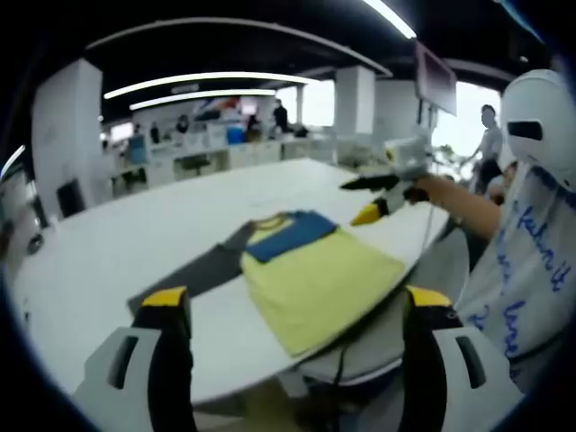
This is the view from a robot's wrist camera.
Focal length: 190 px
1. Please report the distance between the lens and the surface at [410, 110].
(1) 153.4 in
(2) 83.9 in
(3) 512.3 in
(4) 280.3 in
(1)
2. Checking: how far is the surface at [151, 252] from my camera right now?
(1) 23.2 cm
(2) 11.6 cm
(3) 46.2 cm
(3)
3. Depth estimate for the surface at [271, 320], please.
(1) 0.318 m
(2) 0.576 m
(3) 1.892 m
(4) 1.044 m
(1)
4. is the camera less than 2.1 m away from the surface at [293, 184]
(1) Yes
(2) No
(1)
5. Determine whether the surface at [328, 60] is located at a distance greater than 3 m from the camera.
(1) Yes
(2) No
(1)
